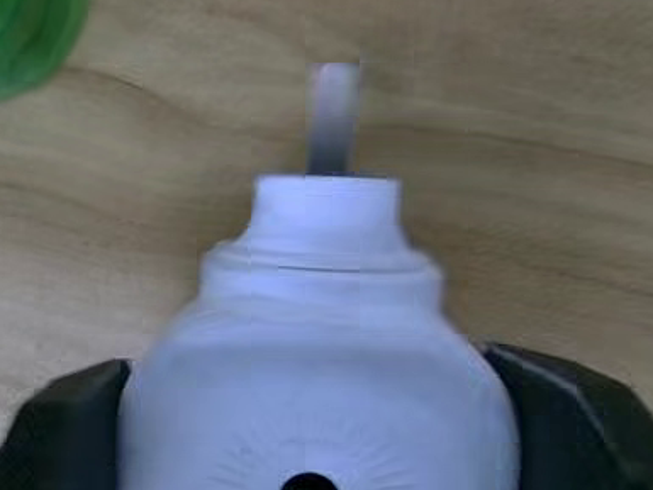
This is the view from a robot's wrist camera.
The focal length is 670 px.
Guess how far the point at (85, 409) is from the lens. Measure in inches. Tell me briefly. The point at (85, 409) sits about 3.1 inches away.
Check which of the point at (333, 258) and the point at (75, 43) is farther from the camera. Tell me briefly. The point at (75, 43) is further away.
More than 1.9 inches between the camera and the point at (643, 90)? yep
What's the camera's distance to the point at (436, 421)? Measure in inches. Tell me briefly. 3.4 inches, roughly.
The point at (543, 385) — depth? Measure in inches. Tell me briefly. Maybe 3.5 inches.
